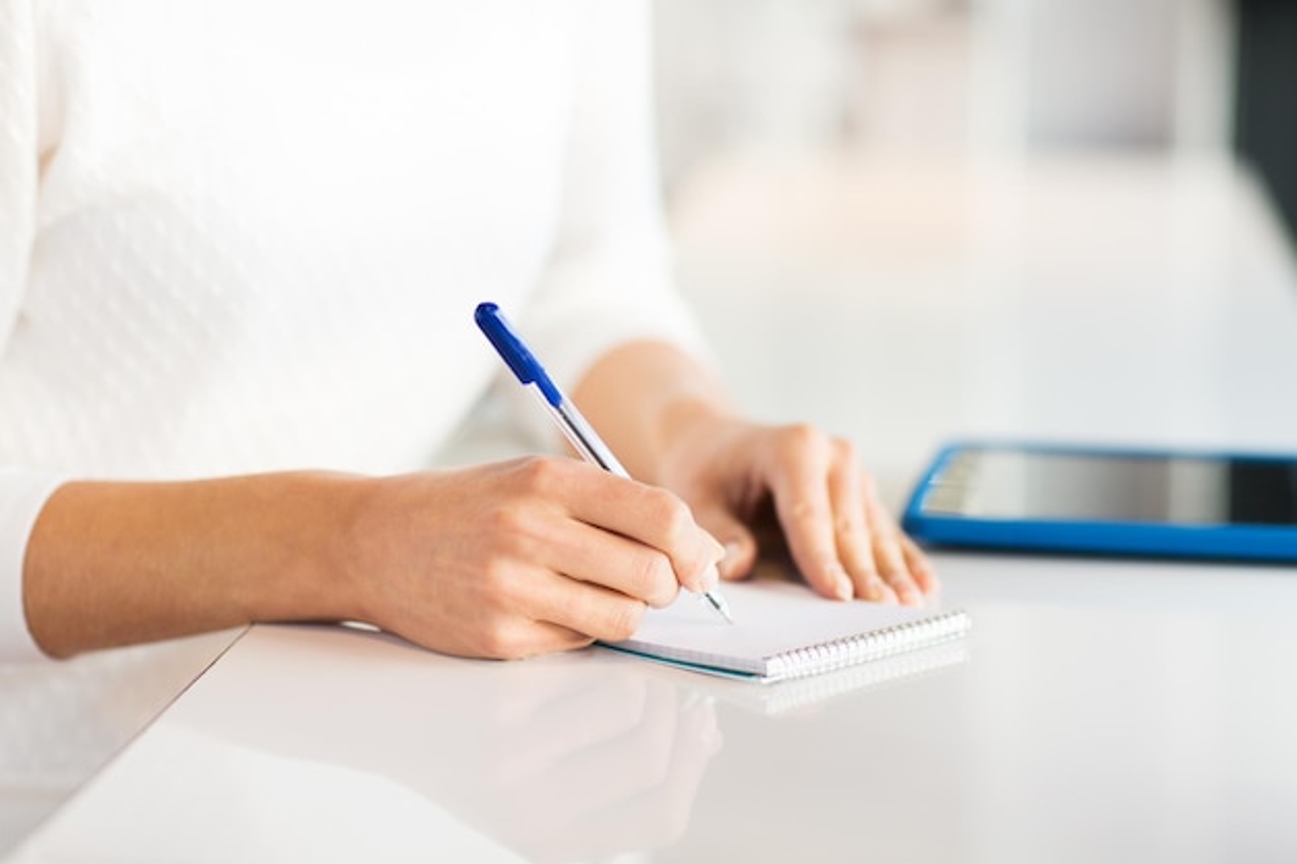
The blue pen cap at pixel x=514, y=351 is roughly 9 mm across.
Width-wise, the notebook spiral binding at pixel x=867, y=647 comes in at 9 mm.
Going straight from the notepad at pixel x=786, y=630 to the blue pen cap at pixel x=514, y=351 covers 140 mm.
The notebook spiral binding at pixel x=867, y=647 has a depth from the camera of 1035 mm.
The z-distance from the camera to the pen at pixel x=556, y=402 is 1030 mm.
